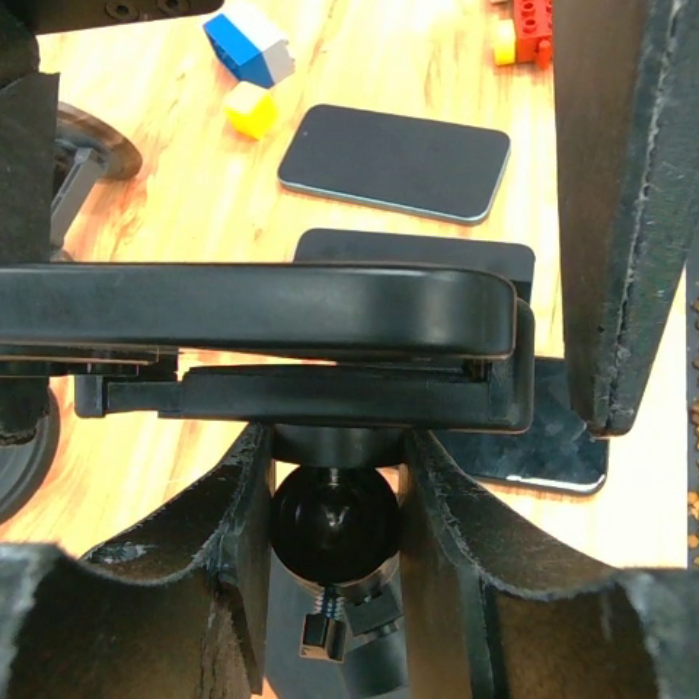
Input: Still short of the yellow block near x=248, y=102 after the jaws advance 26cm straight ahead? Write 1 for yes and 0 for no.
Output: 1
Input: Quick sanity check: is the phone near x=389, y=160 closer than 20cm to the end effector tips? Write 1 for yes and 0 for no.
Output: 0
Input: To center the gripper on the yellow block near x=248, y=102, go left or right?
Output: left
